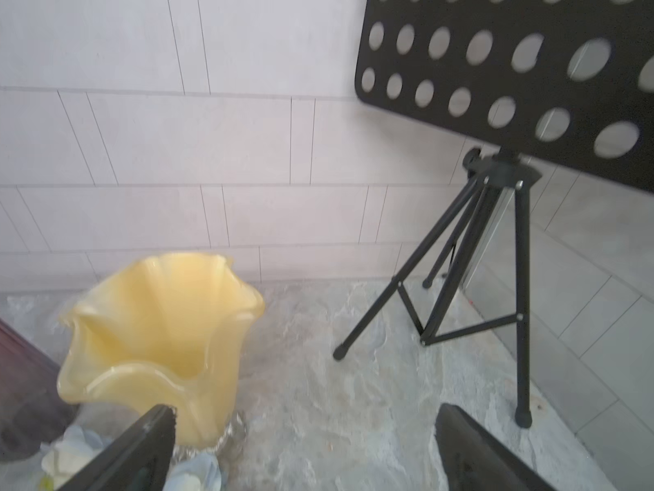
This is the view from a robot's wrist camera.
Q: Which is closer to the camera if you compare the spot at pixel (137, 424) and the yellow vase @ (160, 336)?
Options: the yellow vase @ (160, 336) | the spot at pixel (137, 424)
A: the spot at pixel (137, 424)
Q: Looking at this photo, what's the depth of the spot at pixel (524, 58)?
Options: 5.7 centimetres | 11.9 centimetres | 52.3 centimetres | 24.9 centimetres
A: 24.9 centimetres
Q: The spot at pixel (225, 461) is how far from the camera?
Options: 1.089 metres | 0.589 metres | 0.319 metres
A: 0.319 metres
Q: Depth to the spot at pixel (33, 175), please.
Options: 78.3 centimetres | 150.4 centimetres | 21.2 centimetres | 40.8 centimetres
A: 40.8 centimetres
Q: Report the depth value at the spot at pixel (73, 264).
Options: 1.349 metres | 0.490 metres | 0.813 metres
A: 0.490 metres
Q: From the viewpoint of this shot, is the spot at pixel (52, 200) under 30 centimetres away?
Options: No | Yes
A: No
